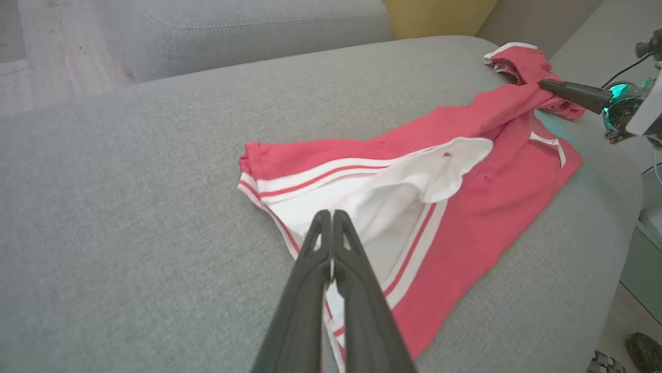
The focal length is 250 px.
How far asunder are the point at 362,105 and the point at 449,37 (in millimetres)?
384

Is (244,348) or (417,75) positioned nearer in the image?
(244,348)

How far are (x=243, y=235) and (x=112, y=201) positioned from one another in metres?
0.096

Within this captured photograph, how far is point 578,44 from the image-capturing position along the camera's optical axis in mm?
769

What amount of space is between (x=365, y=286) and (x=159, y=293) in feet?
0.478

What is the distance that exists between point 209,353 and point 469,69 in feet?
1.661

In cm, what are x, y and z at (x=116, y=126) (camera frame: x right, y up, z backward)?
(-18.5, 6.2, -21.1)

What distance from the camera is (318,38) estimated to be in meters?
0.501

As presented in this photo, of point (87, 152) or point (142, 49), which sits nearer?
point (87, 152)

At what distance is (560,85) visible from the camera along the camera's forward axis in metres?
0.324

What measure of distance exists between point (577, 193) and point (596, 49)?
80.8cm

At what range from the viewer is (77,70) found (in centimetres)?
69.4

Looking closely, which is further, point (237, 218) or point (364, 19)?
point (364, 19)

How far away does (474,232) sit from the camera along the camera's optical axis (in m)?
0.218

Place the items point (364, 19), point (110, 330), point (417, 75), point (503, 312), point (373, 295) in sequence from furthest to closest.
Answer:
point (364, 19), point (417, 75), point (503, 312), point (110, 330), point (373, 295)

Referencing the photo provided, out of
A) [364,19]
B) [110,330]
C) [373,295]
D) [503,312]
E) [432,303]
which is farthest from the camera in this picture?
[364,19]

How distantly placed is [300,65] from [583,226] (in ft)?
1.320

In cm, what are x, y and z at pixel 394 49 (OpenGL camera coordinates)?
(10.1, 23.8, -40.0)

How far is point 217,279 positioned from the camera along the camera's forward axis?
0.535 ft

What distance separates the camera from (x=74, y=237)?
157 mm

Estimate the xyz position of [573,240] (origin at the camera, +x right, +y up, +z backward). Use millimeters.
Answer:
(276, -49, -276)

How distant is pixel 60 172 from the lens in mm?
178

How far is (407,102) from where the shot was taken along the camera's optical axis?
1.016 ft
